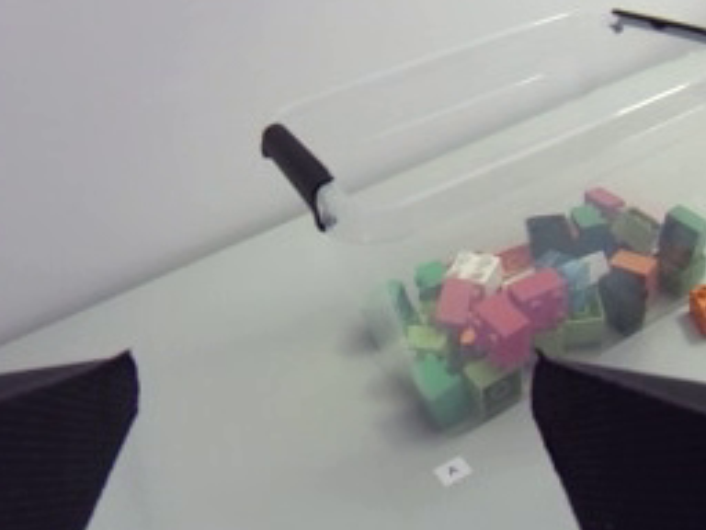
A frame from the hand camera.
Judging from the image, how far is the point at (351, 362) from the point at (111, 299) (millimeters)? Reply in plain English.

The distance from the point at (351, 362) to the point at (111, 299) is 297 mm.

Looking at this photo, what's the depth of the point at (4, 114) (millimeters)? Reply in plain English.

From the viewpoint of this photo, the point at (4, 114) is 511 mm away.

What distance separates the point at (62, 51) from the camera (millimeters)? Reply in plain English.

The distance from the camera to the point at (62, 51) comes out to 509 mm.

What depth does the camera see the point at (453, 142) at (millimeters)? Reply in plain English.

Relative to the camera, the point at (453, 142) sits at a depth of 446 mm.

